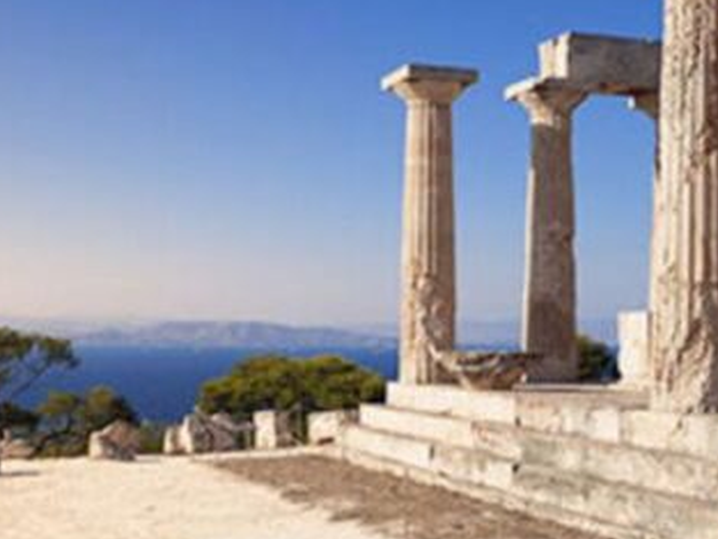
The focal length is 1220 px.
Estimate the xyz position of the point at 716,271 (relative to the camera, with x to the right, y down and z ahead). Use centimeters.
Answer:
(364, 3, 1252)

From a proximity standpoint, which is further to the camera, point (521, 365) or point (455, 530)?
point (521, 365)

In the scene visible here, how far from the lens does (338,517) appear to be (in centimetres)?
1398

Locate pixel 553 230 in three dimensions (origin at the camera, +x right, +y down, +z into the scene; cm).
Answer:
(318, -63, 2007)

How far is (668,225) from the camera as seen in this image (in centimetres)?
1280

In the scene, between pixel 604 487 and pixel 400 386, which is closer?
pixel 604 487

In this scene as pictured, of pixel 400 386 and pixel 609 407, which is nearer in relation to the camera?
pixel 609 407

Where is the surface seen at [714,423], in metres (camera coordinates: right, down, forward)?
(3.40, 1.47, 11.72)

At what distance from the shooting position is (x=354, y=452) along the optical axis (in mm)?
18934

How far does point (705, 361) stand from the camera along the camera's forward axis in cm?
1241

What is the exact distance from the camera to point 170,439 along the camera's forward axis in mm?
22567

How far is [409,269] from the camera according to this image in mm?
19864

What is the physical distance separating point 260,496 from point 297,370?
2272cm

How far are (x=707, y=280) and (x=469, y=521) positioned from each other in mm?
3591

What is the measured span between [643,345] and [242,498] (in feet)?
24.8

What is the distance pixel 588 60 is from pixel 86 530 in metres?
10.8

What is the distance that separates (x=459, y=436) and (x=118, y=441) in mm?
7182

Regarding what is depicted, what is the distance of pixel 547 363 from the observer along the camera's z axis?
20263 mm

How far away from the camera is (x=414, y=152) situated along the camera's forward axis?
778 inches

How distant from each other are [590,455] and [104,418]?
2700 centimetres

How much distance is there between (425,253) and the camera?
1972cm
